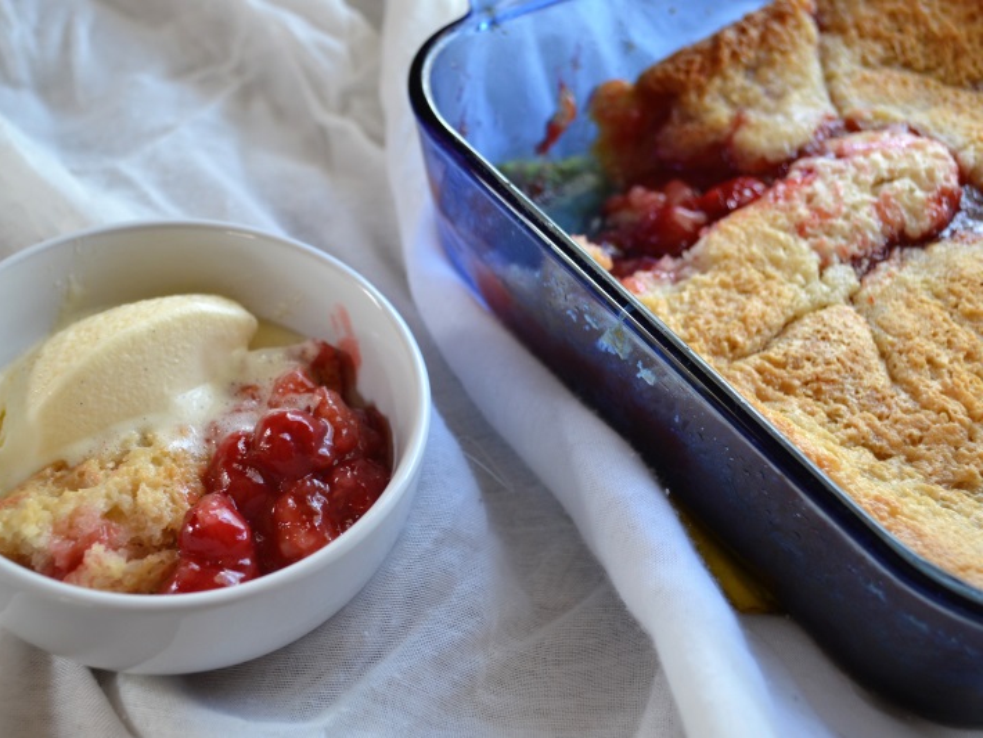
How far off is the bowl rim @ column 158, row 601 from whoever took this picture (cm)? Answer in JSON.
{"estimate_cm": 35.3}

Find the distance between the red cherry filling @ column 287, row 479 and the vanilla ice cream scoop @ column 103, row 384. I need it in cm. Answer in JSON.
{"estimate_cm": 5.4}

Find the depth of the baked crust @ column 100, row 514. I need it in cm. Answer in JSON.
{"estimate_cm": 38.0}

